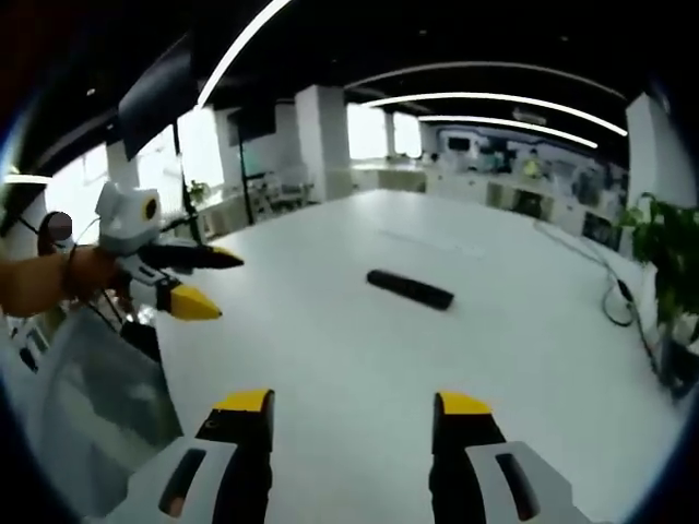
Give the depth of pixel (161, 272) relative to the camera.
Around 17.3 cm.
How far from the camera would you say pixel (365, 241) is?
Around 56.3 cm.
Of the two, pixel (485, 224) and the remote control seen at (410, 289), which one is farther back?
Pixel (485, 224).
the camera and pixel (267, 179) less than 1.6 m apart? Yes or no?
No.
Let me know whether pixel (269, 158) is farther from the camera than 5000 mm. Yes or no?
No.
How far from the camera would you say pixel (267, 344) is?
Around 28.7 cm.
